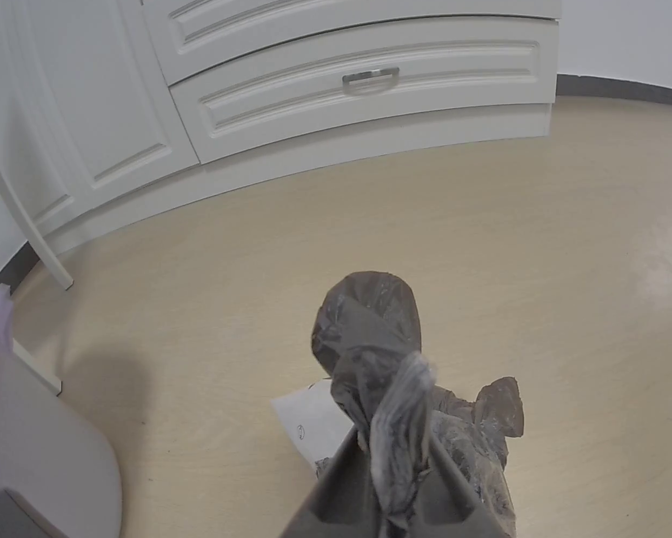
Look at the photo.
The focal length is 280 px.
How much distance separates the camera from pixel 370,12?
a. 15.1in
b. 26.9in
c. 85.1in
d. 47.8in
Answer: a. 15.1in
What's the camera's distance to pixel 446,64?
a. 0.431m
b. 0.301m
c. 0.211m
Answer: a. 0.431m
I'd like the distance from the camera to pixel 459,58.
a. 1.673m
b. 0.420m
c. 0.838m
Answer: b. 0.420m
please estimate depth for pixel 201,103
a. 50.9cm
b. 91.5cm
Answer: a. 50.9cm
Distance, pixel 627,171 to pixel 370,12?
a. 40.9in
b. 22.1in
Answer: b. 22.1in
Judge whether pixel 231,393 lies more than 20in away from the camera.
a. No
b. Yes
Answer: a. No
